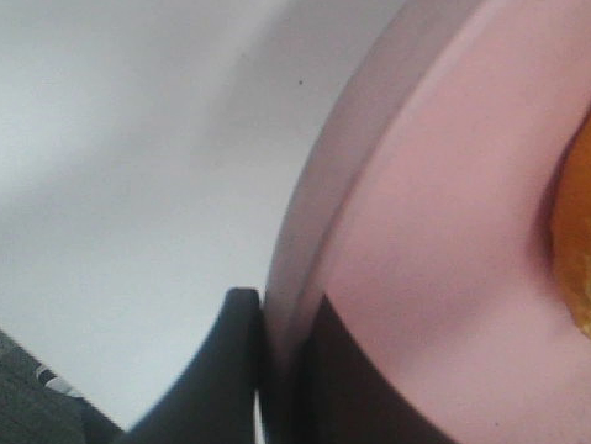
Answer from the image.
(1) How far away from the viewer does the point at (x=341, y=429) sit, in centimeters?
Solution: Approximately 7.4 cm.
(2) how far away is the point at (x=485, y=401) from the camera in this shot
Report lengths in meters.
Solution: Approximately 0.165 m.
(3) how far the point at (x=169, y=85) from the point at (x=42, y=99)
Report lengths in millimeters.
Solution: Approximately 39 mm.
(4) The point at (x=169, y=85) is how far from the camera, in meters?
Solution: Approximately 0.195 m.
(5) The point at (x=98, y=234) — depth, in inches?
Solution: Approximately 8.1 in.
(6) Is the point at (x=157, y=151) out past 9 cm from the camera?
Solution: Yes.
